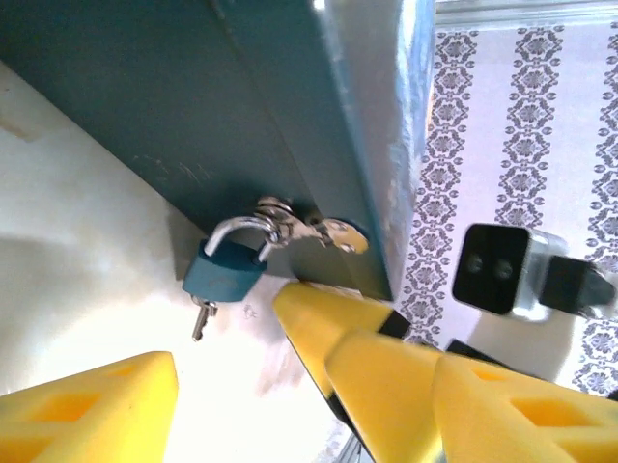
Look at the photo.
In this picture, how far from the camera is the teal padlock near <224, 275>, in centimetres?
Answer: 12
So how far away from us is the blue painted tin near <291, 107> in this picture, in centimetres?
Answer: 7
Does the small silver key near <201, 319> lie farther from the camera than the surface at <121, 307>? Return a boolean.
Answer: True
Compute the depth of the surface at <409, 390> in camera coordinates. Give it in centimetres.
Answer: 10
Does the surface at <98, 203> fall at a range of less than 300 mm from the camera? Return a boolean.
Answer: True
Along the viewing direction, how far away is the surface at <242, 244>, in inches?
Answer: 6
